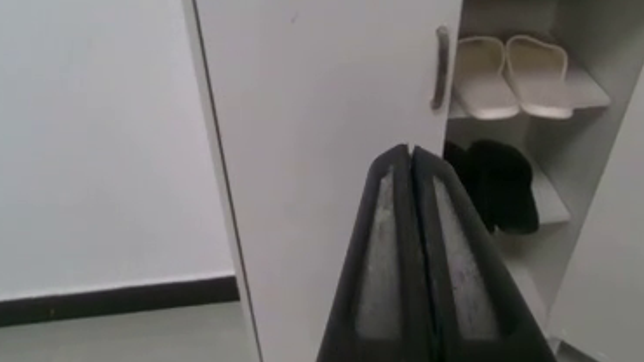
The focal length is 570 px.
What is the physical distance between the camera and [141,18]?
0.849 meters

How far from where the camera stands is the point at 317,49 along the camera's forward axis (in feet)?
1.876

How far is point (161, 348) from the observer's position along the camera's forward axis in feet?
3.884

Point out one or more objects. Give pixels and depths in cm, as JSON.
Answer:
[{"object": "closed door", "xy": [322, 131], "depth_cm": 63.9}]

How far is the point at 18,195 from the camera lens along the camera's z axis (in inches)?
40.64

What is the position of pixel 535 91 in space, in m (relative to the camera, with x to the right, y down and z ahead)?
(0.287, -0.121, 0.754)

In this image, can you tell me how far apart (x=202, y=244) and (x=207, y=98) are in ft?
2.054

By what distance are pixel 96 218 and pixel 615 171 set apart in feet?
2.889

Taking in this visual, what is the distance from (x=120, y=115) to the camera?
3.110ft

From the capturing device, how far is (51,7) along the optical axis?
0.828m

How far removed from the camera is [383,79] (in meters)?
0.605

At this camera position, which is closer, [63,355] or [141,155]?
[141,155]

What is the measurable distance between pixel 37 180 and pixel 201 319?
0.430 meters

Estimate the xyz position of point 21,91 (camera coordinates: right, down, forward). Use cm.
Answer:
(-45.5, -13.6, 90.5)

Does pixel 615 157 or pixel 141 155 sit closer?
pixel 615 157

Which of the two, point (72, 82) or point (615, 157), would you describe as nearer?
point (615, 157)

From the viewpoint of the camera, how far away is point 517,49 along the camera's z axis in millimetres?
798

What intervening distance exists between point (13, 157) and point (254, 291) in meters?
0.491
